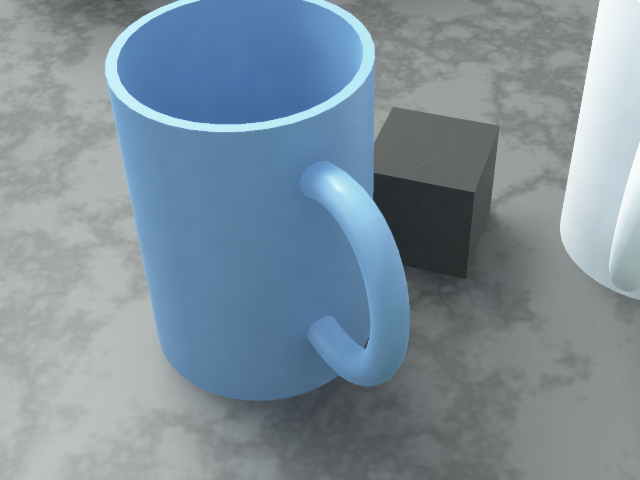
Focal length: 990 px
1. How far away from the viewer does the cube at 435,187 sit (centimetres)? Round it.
31cm.
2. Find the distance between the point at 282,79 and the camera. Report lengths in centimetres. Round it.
30cm.
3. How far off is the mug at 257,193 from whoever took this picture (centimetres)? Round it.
24cm.
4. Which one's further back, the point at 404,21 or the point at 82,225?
The point at 404,21.
